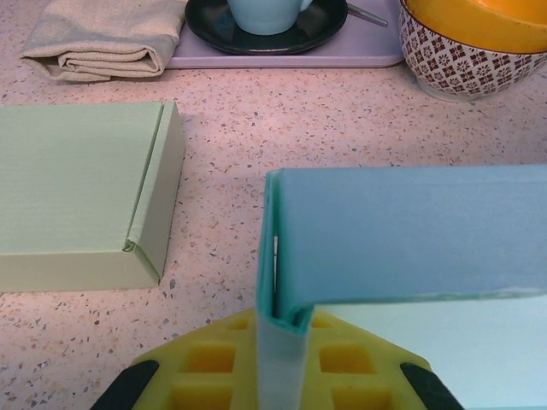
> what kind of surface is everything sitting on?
a pinkish speckled countertop
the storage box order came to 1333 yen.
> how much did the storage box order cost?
it cost 1333 yen.
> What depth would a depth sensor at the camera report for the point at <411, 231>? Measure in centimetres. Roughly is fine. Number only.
6
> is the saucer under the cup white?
no, the saucer under the cup is black.
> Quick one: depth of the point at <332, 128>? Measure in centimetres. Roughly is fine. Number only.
25
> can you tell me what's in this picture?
a yellow gripper is at a blue box on a speckled counter, with a pale green box, a folded cloth, a cup on a saucer and a patterned bowl nearby.
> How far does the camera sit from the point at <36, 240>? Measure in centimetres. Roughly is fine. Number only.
15
